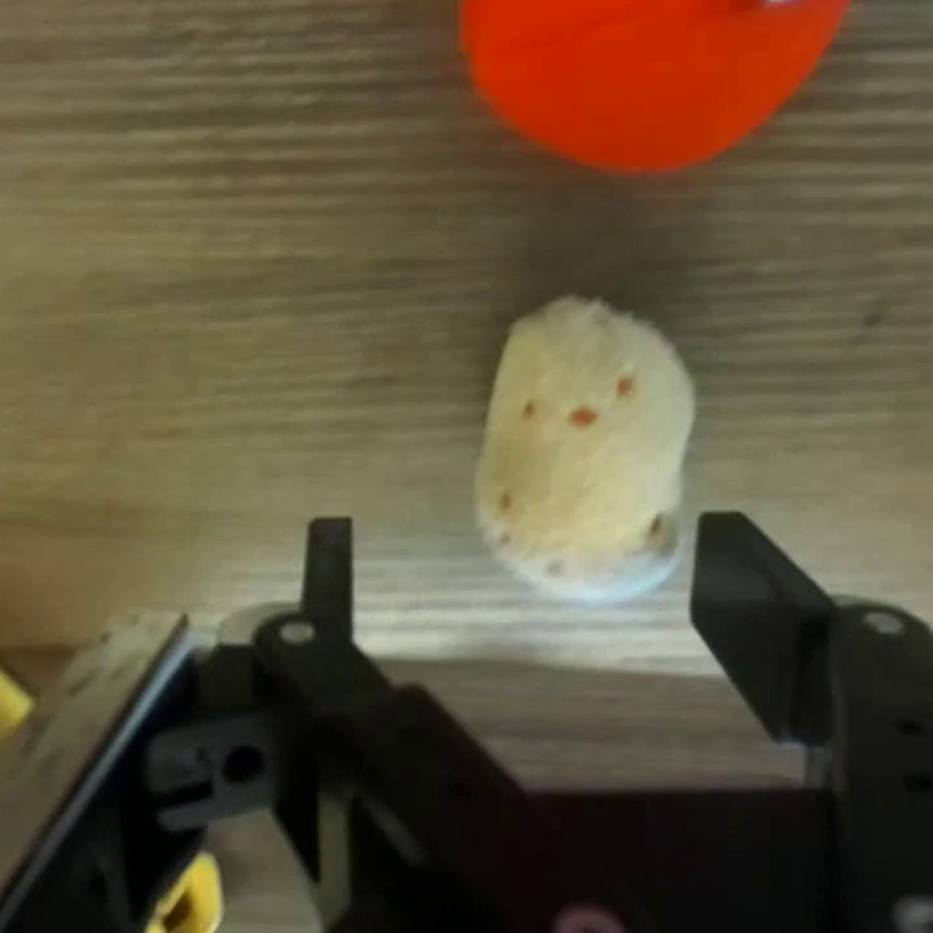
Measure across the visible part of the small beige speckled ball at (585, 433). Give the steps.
True size ≈ 5.4 cm
Edges: (569, 600), (599, 300)
Size in pixels = √((599 − 569)² + (600 − 300)²) = 301 px
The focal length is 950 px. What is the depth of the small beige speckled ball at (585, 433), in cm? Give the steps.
Distance from the camera = focal length × true size ÷ size in pixels = 950 × 5.4 ÷ 301 = 17.0 cm
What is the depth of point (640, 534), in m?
0.166
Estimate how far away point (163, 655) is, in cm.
11.8
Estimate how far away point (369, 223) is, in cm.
18.1
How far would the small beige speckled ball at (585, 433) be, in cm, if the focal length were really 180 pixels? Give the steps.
Distance from the camera = focal length × true size ÷ size in pixels = 180 × 5.4 ÷ 301 = 3.2 cm
